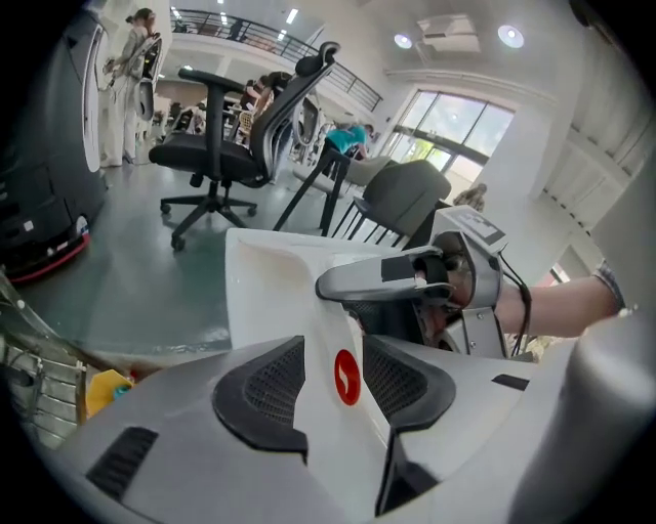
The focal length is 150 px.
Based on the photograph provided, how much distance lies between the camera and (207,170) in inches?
17.62

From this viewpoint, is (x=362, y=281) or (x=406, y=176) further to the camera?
(x=406, y=176)

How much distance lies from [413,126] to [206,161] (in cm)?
562.4

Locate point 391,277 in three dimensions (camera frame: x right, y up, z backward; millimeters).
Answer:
(44, -13, -111)

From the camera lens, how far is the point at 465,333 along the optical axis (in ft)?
0.28

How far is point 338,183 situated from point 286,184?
3.801ft

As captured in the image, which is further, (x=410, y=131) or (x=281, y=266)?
(x=410, y=131)

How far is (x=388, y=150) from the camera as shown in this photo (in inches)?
165.75

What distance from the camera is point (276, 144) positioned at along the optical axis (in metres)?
0.68

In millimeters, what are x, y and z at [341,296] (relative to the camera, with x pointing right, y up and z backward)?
(7, -28, -120)

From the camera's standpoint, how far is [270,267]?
178 millimetres

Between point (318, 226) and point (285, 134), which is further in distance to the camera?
point (318, 226)

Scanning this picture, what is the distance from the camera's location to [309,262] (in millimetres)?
216

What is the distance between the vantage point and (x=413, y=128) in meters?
3.52

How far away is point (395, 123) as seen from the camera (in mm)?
3771

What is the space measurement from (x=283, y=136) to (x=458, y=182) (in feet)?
13.85

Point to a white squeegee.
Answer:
[346,377]

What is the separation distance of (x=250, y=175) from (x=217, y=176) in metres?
0.17
